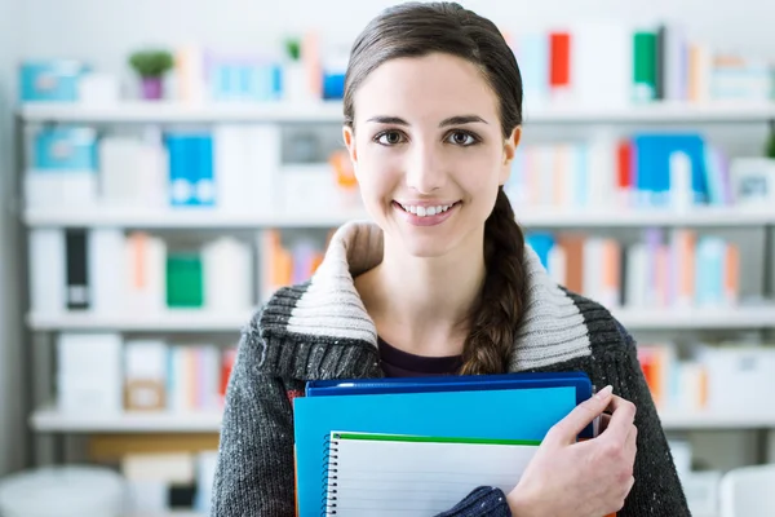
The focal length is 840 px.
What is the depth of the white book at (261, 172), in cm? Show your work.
Endpoints: (261, 124), (261, 209)
Physical span ≈ 33.0 cm
Span in pixels = 209 - 124 = 85 px
Distance from the camera = focal length · physical span / span in pixels = 840 · 33.0 / 85 = 326.1 cm
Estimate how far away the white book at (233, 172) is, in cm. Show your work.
Endpoints: (230, 124), (236, 210)
Physical span ≈ 33.5 cm
Span in pixels = √((236 - 230)² + (210 - 124)²) = 86 px
Distance from the camera = focal length · physical span / span in pixels = 840 · 33.5 / 86 = 327.2 cm
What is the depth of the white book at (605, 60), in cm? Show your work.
Endpoints: (601, 23), (601, 106)
Physical span ≈ 32.1 cm
Span in pixels = 106 - 23 = 83 px
Distance from the camera = focal length · physical span / span in pixels = 840 · 32.1 / 83 = 324.9 cm
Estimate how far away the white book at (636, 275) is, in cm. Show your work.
Endpoints: (638, 242), (636, 307)
Physical span ≈ 25.5 cm
Span in pixels = √((638 - 636)² + (307 - 242)²) = 65 px
Distance from the camera = focal length · physical span / span in pixels = 840 · 25.5 / 65 = 329.5 cm
